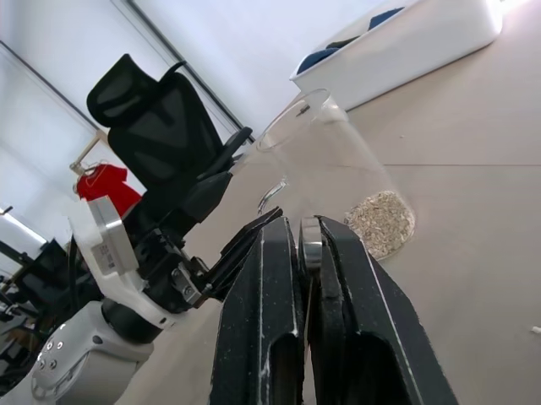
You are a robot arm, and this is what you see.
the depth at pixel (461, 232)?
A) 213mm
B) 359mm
A
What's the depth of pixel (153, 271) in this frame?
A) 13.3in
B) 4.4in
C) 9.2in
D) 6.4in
C
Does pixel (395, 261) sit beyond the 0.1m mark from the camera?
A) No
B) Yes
B
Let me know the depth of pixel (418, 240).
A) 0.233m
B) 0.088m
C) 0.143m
A
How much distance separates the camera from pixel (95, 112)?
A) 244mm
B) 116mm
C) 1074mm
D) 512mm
C
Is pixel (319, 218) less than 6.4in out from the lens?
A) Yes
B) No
A
